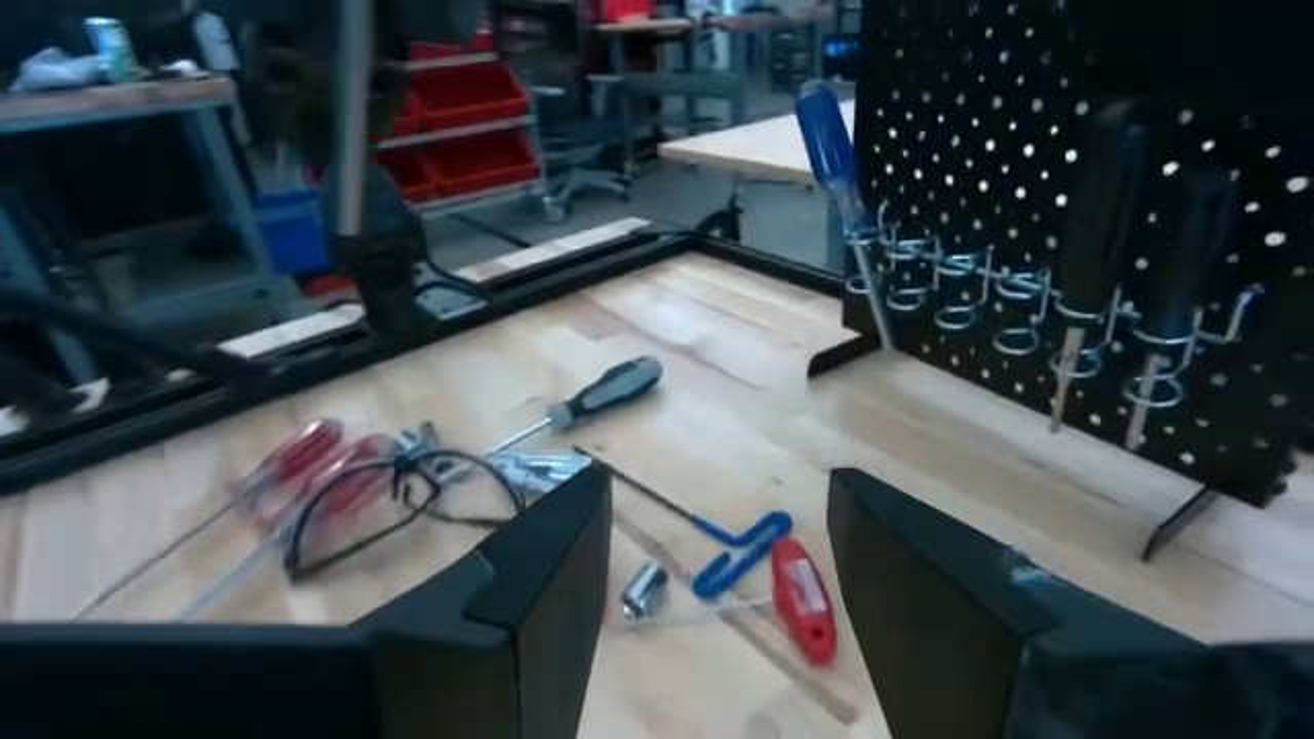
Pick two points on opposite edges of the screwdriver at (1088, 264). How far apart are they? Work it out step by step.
Physical size ≈ 19.2 cm
Edge pixels: (1051, 429), (1126, 101)
Size in pixels = √((1126 − 1051)² + (429 − 101)²) = 336 px
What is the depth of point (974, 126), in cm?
39.7
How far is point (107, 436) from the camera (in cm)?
53.0
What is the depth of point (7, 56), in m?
2.009
